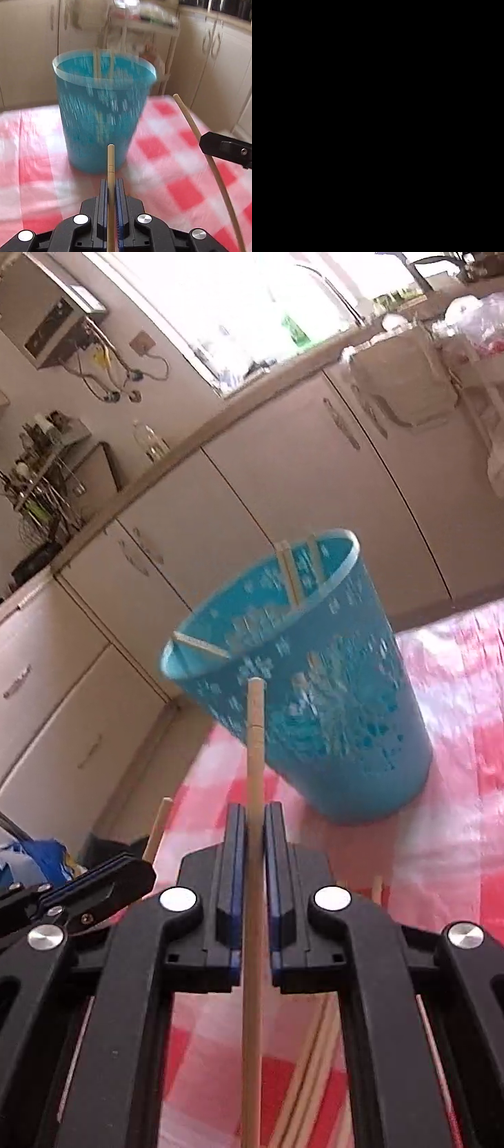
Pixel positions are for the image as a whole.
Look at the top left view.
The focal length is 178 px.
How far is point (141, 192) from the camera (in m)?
0.260
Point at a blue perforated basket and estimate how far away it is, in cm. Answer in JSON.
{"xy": [101, 119], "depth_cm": 19.6}
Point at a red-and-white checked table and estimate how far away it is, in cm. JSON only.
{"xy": [182, 191], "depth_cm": 26.5}
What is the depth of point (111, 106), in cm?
18.5
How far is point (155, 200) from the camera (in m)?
0.250
